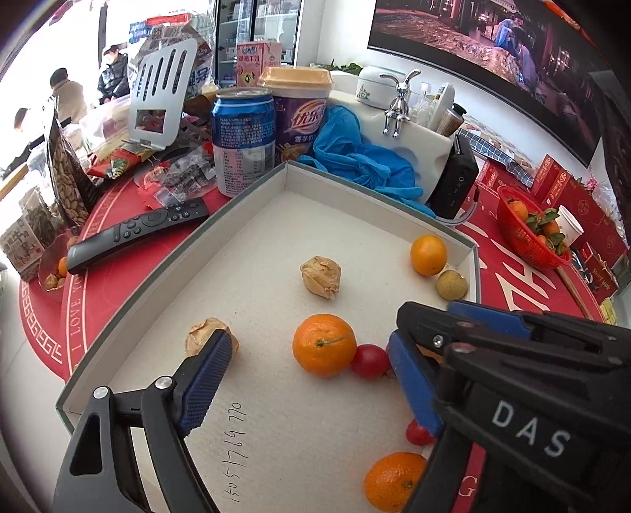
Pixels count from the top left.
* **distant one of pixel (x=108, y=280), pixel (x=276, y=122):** pixel (x=276, y=122)
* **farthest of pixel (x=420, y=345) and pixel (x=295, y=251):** pixel (x=295, y=251)
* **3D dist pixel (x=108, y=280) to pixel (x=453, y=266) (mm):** 327
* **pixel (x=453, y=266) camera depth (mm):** 212
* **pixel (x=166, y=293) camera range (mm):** 146
